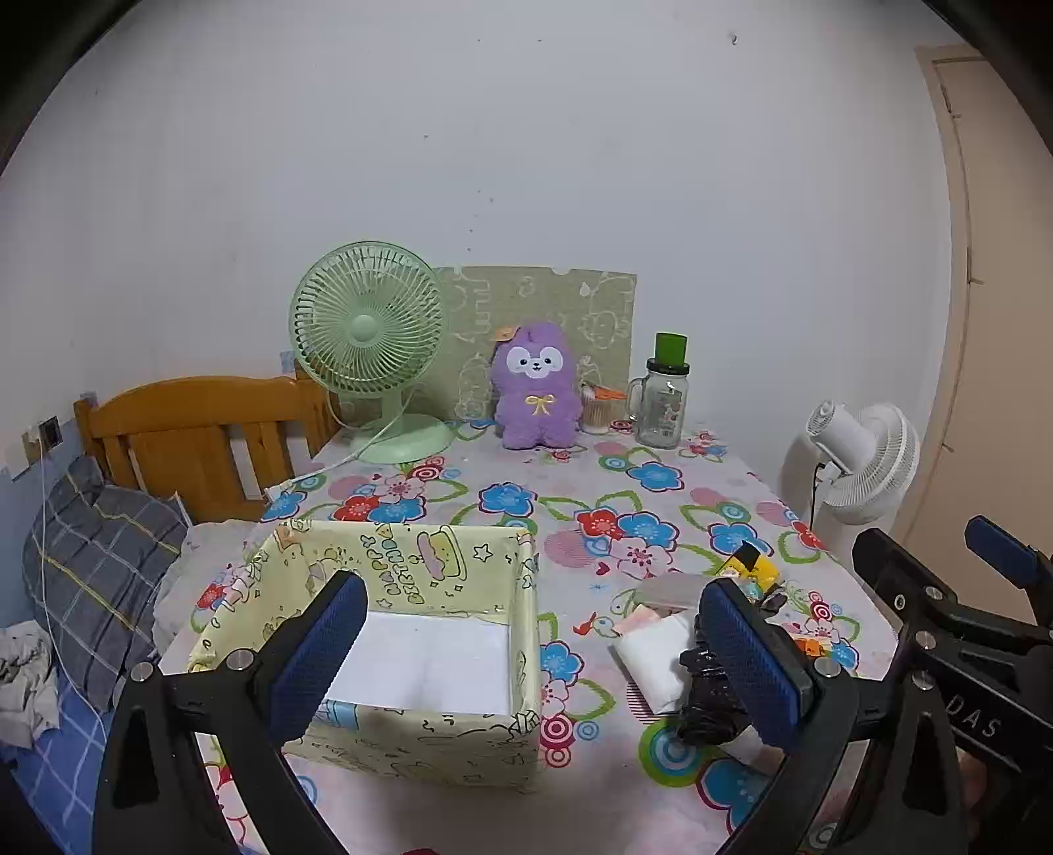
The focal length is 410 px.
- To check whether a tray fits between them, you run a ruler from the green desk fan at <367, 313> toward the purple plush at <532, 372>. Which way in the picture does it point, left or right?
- Right
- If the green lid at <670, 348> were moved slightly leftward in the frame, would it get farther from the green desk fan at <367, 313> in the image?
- No
